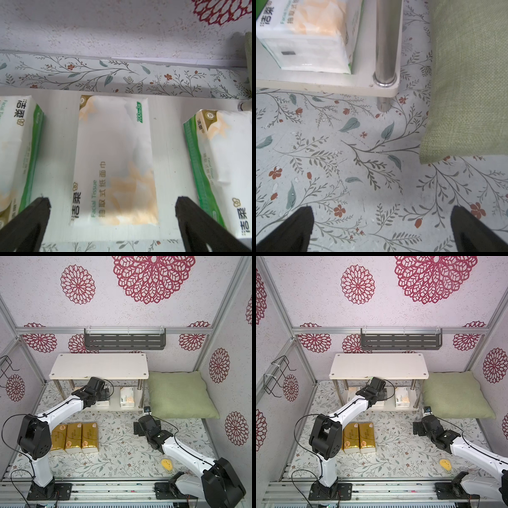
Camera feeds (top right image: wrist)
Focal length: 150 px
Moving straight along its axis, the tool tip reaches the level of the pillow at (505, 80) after 3 inches.
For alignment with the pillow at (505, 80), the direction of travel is right.
